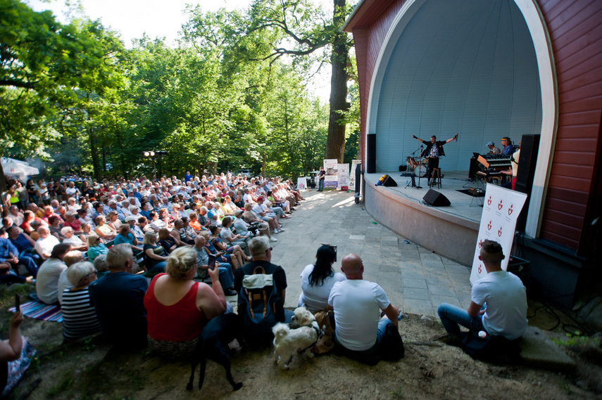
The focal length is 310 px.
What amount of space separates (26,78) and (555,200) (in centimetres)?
947

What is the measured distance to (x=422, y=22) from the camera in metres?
10.1

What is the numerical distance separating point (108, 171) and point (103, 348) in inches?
911

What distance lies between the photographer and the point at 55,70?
18.9 ft

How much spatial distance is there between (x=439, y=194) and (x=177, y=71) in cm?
1941

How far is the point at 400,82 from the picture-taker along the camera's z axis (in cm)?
1227

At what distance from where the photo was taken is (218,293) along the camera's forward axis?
8.83 feet

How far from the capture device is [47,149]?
29.6 m

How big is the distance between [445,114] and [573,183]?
9.83 metres

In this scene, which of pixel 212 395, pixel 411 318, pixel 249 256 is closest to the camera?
pixel 212 395

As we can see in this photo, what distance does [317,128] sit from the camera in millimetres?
24672

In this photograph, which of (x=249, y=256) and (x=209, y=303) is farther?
(x=249, y=256)

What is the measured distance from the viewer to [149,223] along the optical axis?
721 cm

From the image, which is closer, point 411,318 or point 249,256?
point 411,318

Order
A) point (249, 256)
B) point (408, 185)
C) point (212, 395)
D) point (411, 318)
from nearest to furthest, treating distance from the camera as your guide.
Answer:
1. point (212, 395)
2. point (411, 318)
3. point (249, 256)
4. point (408, 185)

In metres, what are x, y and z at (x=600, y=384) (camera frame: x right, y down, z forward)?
(2.31, 1.42, 2.41)

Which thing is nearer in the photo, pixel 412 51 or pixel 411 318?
pixel 411 318

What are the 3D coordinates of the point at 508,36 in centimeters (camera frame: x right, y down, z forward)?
(720, -569, 1084)

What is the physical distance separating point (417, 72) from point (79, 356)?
12938mm

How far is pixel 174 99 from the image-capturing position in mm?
18188

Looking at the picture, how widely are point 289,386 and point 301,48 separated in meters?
18.6

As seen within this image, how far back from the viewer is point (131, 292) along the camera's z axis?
9.18ft

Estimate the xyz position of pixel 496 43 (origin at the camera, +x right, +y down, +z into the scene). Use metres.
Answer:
(7.05, -5.63, 11.27)
